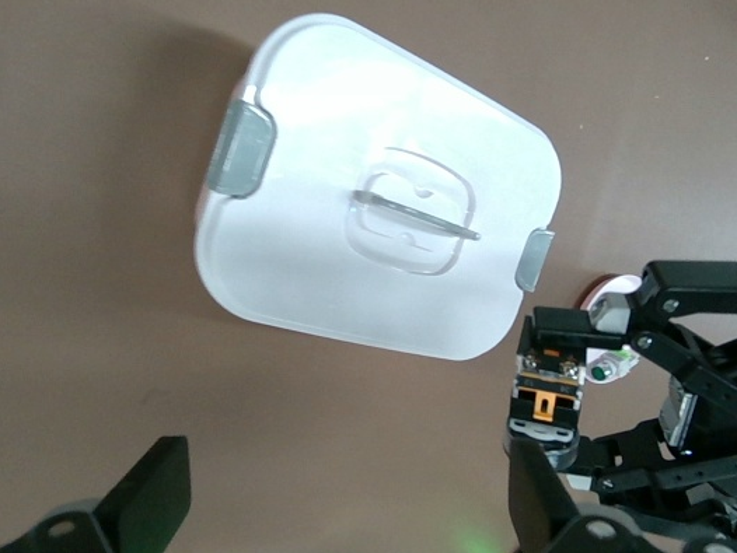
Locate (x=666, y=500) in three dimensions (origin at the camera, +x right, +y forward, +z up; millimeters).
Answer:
(181, 326, -136)

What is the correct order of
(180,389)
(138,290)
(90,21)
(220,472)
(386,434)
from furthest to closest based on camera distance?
(386,434) → (220,472) → (180,389) → (138,290) → (90,21)

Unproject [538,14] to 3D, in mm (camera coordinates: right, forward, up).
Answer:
(211, 658, 326)

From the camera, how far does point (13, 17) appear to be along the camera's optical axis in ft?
1.379

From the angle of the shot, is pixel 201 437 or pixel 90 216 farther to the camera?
pixel 201 437

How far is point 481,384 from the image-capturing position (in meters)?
0.769

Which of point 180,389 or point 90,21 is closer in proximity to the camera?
point 90,21

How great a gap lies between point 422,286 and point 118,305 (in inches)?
11.17

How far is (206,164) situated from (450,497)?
582 mm

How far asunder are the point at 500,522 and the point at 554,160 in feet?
2.029

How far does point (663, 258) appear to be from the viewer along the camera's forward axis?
2.986ft

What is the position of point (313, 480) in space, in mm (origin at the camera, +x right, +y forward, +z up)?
(-68, 671, -250)

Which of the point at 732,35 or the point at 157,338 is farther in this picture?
the point at 732,35

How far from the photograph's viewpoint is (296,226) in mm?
412

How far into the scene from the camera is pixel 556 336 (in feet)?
1.028

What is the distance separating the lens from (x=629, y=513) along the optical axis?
0.330 m

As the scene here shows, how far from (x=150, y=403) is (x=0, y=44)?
341 mm

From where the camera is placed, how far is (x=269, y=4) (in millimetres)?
507

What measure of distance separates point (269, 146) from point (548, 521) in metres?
0.323

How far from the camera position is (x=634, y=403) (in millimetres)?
953

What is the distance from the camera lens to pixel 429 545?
80.2cm

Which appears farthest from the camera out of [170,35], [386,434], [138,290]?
[386,434]

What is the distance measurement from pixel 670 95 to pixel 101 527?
93.4 centimetres
